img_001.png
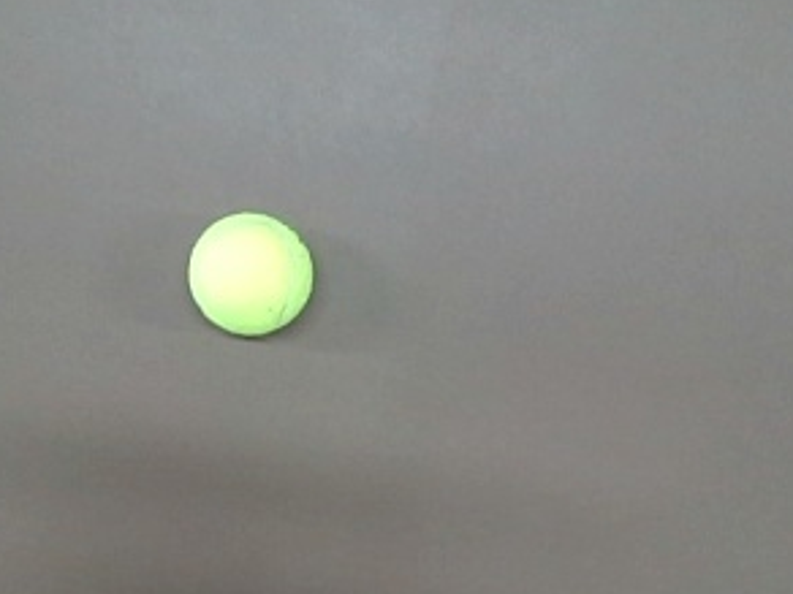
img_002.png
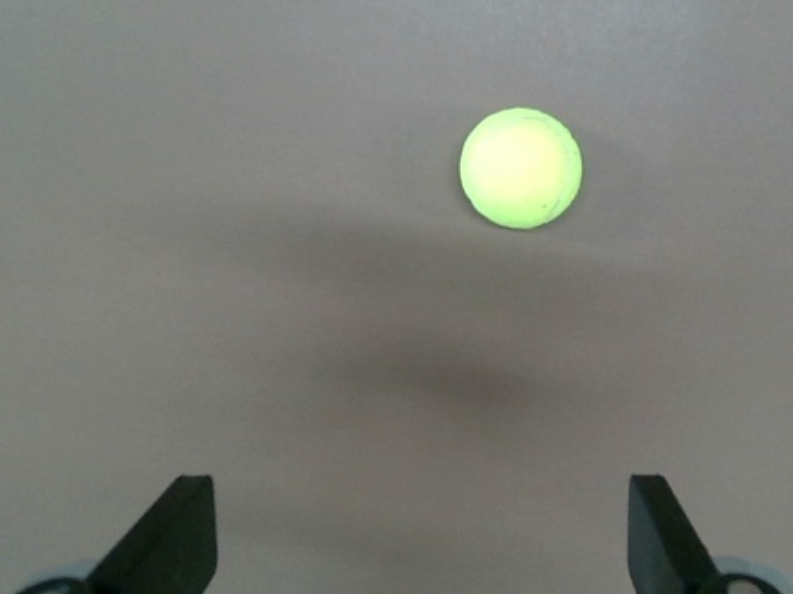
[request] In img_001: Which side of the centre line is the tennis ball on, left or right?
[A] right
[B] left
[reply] [B] left
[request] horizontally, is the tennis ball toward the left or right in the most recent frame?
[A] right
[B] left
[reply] [A] right
